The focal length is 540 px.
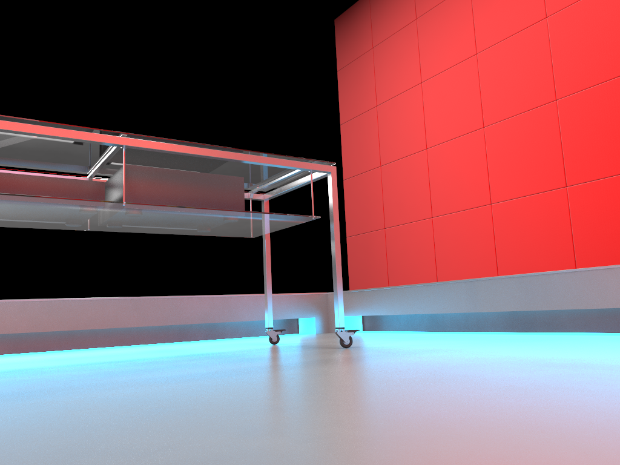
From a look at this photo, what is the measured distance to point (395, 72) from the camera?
13.6 feet

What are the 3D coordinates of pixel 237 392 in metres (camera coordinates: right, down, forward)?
(-0.13, 0.28, 0.96)

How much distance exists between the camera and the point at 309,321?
11.1 feet

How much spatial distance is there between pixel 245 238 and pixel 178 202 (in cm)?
223

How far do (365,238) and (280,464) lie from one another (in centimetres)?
392

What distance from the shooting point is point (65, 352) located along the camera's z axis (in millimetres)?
2495

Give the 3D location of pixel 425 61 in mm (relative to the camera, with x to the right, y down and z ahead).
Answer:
(836, -1239, 3891)

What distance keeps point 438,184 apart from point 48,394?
3104 mm

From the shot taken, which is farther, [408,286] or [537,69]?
[537,69]

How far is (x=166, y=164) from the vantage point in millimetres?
1944

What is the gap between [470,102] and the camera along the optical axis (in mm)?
3528

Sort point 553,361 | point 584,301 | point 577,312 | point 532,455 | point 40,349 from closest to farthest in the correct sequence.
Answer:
point 532,455 < point 553,361 < point 584,301 < point 577,312 < point 40,349

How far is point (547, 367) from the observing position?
1112mm

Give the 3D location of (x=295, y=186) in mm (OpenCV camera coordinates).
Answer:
(-59, -189, 2221)

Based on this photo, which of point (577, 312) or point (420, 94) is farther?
point (420, 94)

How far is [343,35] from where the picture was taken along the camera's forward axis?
475 cm

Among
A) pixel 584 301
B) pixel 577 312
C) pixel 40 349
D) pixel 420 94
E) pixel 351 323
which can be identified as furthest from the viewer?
pixel 420 94

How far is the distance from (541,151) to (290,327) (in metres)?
1.85

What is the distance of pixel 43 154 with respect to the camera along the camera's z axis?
1756 mm

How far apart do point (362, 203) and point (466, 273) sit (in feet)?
3.98

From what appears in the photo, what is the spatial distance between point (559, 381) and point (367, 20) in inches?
161

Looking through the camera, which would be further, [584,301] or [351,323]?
[351,323]

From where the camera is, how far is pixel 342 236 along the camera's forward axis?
4565 millimetres
